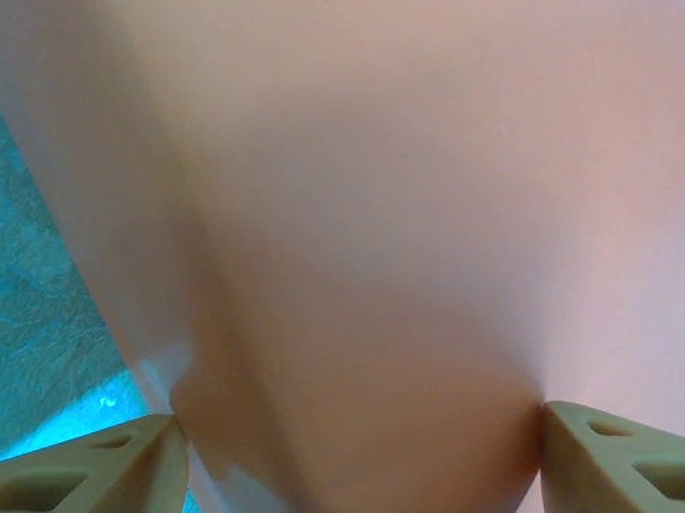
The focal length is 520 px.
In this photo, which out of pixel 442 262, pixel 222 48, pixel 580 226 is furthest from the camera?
pixel 580 226

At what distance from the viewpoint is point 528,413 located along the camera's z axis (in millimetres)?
104

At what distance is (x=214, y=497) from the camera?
3.98 inches

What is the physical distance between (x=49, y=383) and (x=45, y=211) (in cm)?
3.3

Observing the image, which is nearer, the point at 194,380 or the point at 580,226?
the point at 194,380

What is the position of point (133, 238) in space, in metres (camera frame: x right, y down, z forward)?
(-0.033, -0.003, 0.081)

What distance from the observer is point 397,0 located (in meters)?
0.082

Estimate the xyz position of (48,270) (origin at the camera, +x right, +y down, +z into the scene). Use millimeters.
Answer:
(-54, 3, 95)

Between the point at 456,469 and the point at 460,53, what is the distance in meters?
0.074

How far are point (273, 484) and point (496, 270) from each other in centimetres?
5.4

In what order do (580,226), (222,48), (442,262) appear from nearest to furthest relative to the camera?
(222,48)
(442,262)
(580,226)

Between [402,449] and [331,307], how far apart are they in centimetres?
2.9

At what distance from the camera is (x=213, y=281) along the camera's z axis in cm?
7.5

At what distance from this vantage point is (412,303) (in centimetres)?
8.6

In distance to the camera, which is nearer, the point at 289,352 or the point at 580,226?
the point at 289,352

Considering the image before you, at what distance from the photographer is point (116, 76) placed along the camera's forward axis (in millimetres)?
68

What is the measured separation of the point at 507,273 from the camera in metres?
0.099

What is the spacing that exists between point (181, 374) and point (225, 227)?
0.099ft

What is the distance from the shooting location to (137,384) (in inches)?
4.26

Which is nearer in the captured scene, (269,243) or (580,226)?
(269,243)

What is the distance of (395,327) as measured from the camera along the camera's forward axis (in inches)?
3.34

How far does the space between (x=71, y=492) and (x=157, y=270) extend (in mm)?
33

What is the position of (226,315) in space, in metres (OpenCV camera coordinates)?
(-0.017, 0.009, 0.076)
